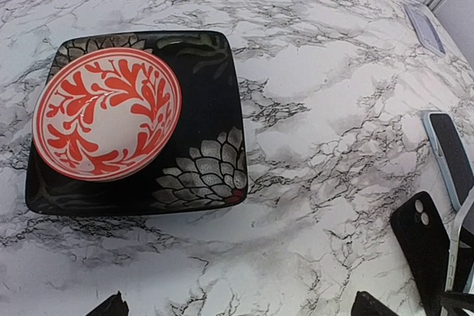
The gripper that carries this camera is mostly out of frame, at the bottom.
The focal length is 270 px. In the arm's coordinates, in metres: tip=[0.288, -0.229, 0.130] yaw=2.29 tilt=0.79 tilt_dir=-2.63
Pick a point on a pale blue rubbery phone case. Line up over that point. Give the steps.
Pale blue rubbery phone case: pixel (433, 140)
Spot straight below the gripper: (209, 287)
Error right in the picture: about 0.304 m
Error up in the picture: about 0.160 m
Picture right, in the arm's axes = (cos(yaw), sin(yaw)) = (cos(2.29), sin(2.29)) = (-0.659, 0.752)
Picture up, in the arm's axes = (-sin(yaw), cos(yaw)) = (-0.752, -0.659)
Move = error right * picture right + error up * picture up = 0.304 * (-0.659, 0.752) + 0.160 * (-0.752, -0.659) = (-0.321, 0.123) m
Goal = tip + move = (0.288, -0.229) + (-0.321, 0.123) = (-0.033, -0.106) m
Length of the move = sqrt((-0.321)^2 + 0.123^2) = 0.344 m
Already lined up (within 0.02 m)? 0.344 >= 0.02, so no
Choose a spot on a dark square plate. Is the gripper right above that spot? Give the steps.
Dark square plate: pixel (198, 174)
Spot straight below the gripper: (209, 287)
Error right in the picture: about -0.011 m
Error up in the picture: about 0.094 m
Picture right, in the arm's axes = (cos(yaw), sin(yaw)) = (cos(2.29), sin(2.29)) = (-0.659, 0.752)
Picture up, in the arm's axes = (-sin(yaw), cos(yaw)) = (-0.752, -0.659)
Move = error right * picture right + error up * picture up = -0.011 * (-0.659, 0.752) + 0.094 * (-0.752, -0.659) = (-0.063, -0.070) m
Goal = tip + move = (0.288, -0.229) + (-0.063, -0.070) = (0.225, -0.299) m
Length of the move = sqrt((-0.063)^2 + (-0.070)^2) = 0.094 m
Lined up (within 0.02 m)? 0.094 >= 0.02, so no
